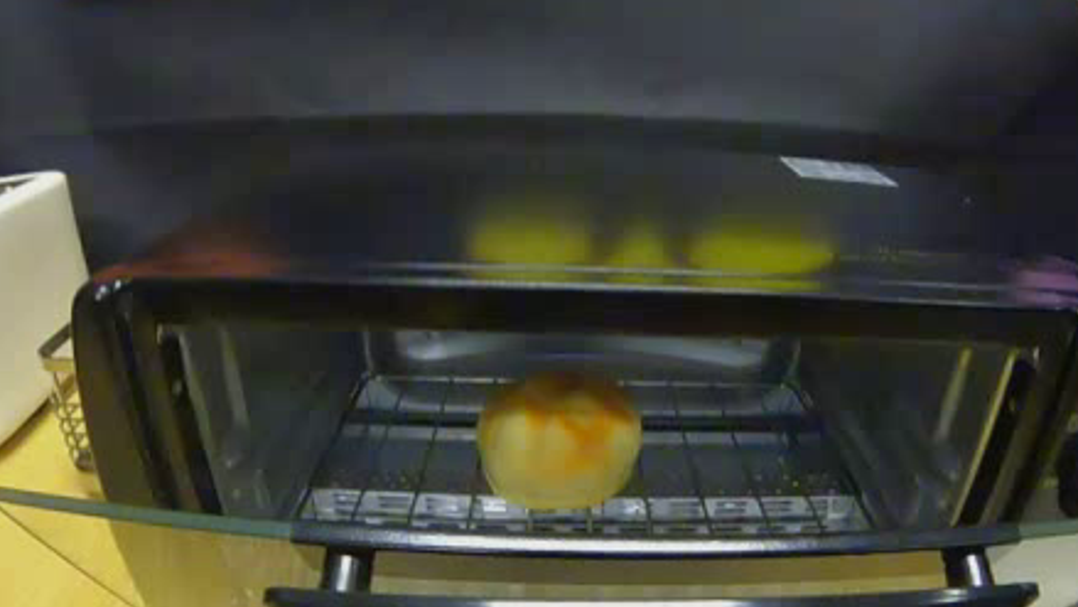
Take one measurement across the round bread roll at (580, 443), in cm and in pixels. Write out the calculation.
Real size ≈ 6.0 cm
Edge pixels: (477, 443), (639, 443)
Size in the image = 639 - 477 = 162 px
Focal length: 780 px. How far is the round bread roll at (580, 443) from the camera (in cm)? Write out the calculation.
Depth = focal length · real size / size in the image = 780 · 6.0 / 162 = 28.9 cm
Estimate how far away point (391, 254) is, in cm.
18.1
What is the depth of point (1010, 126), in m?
0.593
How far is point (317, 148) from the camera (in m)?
0.556
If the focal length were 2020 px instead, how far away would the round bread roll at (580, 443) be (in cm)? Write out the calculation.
Depth = focal length · real size / size in the image = 2020 · 6.0 / 162 = 74.8 cm
